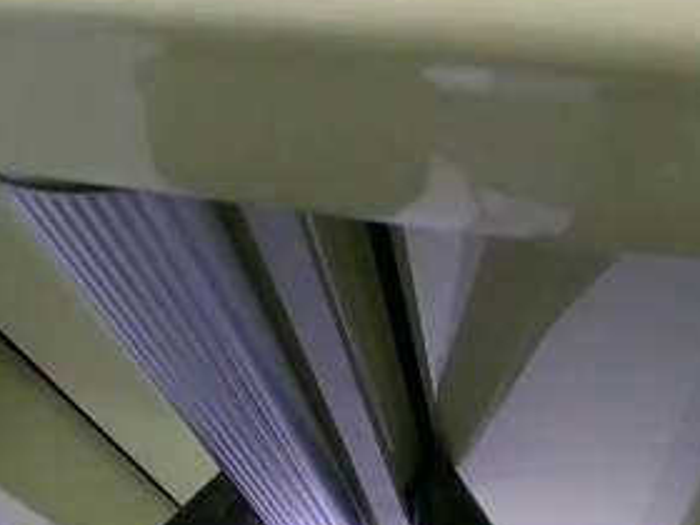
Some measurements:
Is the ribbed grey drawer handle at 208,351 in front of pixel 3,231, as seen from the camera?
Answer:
Yes.
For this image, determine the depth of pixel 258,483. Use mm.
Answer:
106
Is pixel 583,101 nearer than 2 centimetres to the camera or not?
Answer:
No.
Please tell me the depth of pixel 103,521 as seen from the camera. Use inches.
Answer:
7.0
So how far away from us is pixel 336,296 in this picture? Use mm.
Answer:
76
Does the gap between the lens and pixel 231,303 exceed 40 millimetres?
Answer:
Yes.
